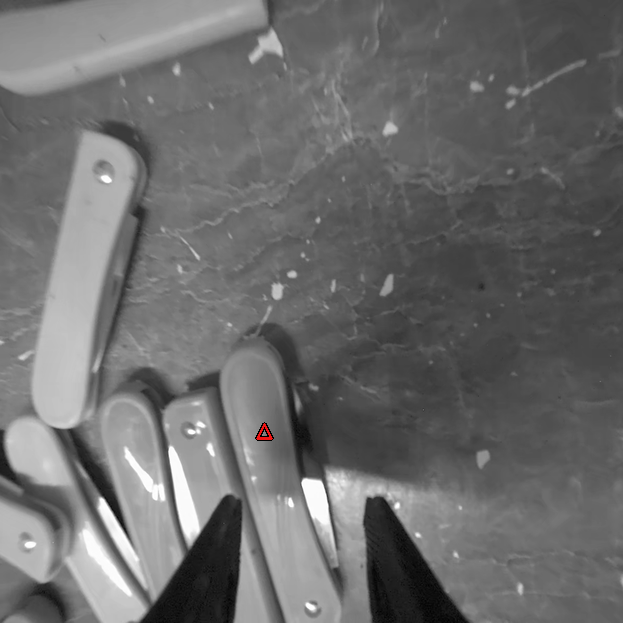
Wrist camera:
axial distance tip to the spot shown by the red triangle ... 2.4 cm.
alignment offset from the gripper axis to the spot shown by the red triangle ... Left 1.5 cm, up 0.4 cm.
